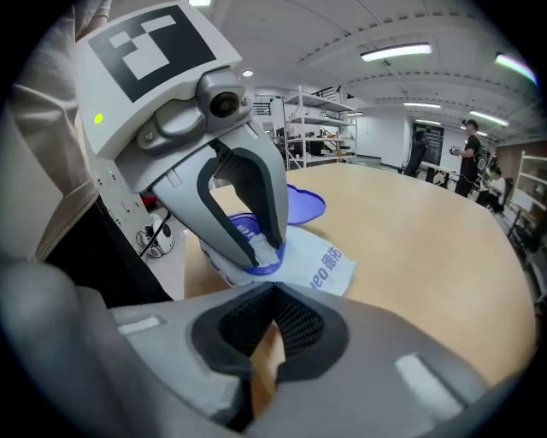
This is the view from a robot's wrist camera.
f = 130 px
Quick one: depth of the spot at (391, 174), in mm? 587 millimeters
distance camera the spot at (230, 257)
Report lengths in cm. 11.8 centimeters
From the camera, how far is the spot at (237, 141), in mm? 112 millimeters
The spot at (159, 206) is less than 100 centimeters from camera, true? No
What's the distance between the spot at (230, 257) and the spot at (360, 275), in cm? 17.4 centimeters
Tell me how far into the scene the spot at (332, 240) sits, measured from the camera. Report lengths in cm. 22.5 centimeters
